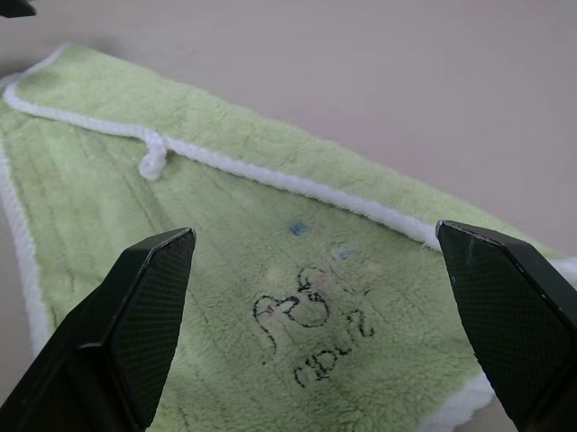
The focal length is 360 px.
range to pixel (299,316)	6.1 in
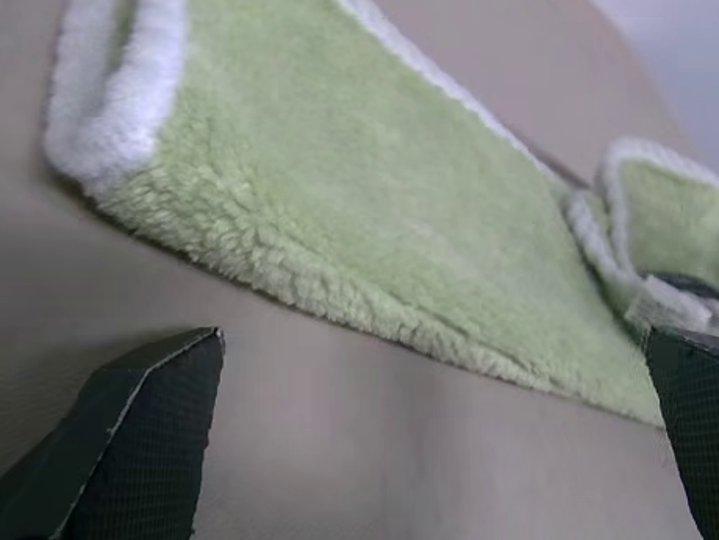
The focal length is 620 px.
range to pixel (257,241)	4.6 in
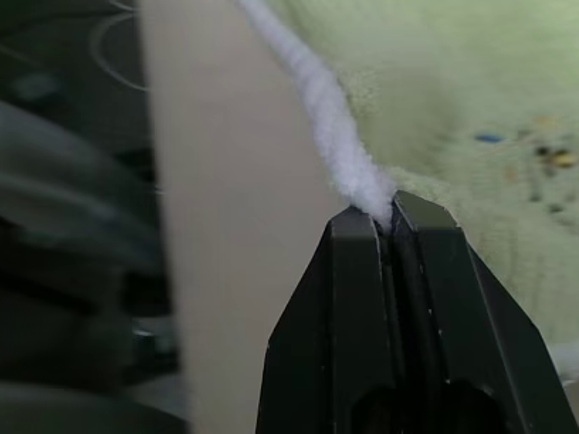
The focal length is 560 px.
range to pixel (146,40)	11.2 in
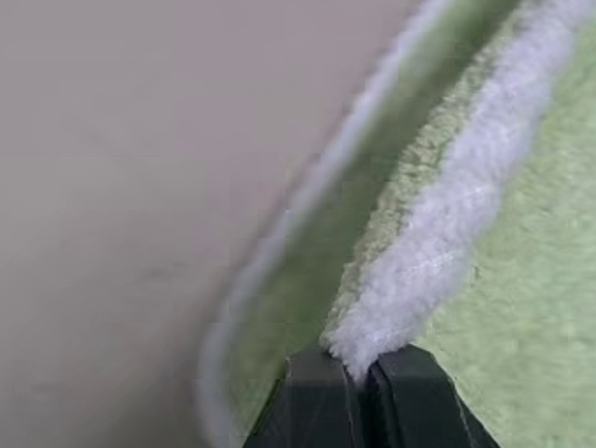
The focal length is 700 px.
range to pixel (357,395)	3.1 in
